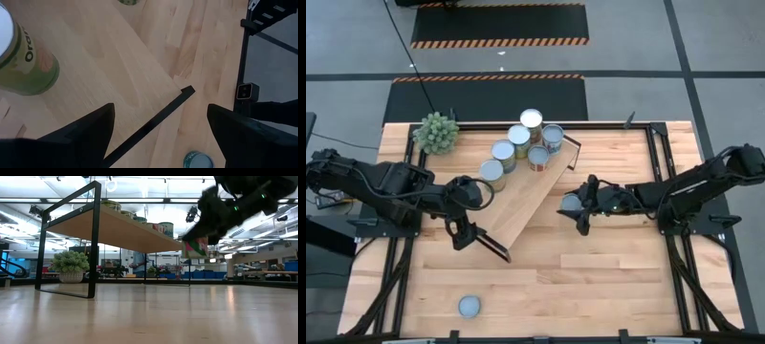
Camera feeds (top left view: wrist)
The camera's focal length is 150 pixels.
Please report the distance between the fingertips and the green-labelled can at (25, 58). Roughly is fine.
13 cm.
